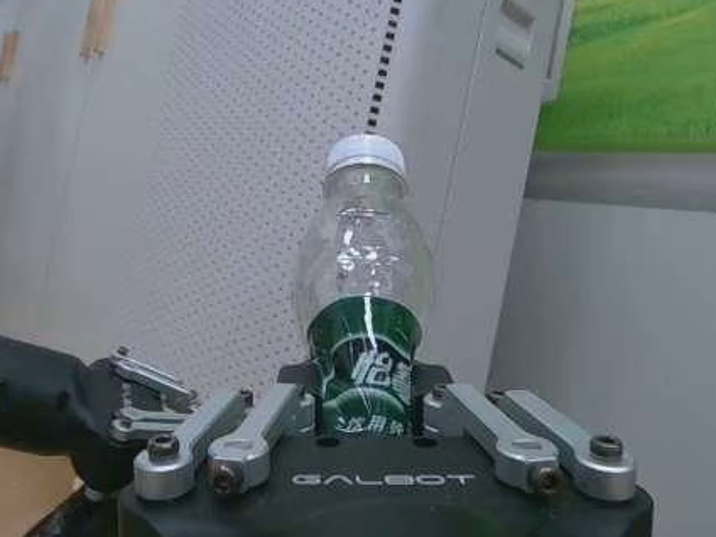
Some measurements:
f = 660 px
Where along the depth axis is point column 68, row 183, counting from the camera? It's 57.4 inches away.
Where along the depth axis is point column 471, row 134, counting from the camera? 31.4 inches or so.
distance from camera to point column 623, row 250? Roughly 41.6 inches from the viewpoint.
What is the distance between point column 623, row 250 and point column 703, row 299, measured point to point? Roughly 5.4 inches.
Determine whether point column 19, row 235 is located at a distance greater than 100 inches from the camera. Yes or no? no
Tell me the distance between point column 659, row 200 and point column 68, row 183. Looks like 47.2 inches.
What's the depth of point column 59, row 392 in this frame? The depth is 12.7 inches.
